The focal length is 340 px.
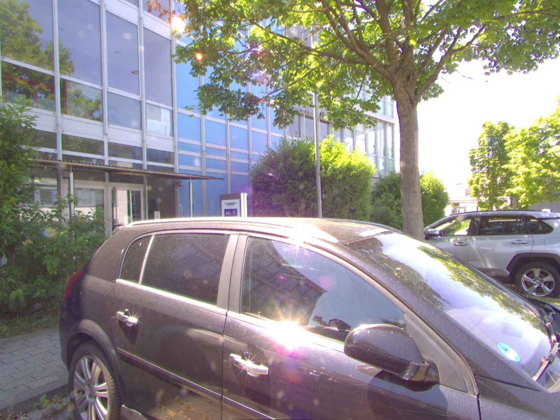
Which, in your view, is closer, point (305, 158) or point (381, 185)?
point (305, 158)

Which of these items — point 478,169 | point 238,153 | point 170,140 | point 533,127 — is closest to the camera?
point 170,140

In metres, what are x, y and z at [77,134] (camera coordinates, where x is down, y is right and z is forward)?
(-1.90, -5.29, 8.90)

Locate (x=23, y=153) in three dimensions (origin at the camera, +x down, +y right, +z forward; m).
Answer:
(-0.78, -3.71, 4.90)

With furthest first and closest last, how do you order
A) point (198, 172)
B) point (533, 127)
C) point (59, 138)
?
point (533, 127) → point (198, 172) → point (59, 138)

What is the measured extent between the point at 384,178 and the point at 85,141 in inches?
593

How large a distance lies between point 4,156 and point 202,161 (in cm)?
785

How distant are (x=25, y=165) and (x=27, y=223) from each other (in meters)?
0.92

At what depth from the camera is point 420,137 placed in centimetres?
515

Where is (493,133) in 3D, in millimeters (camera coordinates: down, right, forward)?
(-5226, 15201, 24881)

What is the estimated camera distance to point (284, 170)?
11.0 m

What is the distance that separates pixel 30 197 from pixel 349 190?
29.3 ft

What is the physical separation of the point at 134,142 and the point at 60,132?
2094 millimetres

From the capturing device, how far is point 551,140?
72.1 ft

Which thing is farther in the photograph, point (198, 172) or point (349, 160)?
point (198, 172)

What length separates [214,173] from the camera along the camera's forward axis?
1284 centimetres

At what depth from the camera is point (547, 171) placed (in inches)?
779

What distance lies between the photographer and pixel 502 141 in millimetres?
25677

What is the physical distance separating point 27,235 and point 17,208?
40 centimetres

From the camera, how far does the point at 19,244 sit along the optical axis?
469 cm

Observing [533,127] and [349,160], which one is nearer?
[349,160]

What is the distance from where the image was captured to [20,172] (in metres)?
4.48

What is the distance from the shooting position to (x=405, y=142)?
17.2 ft
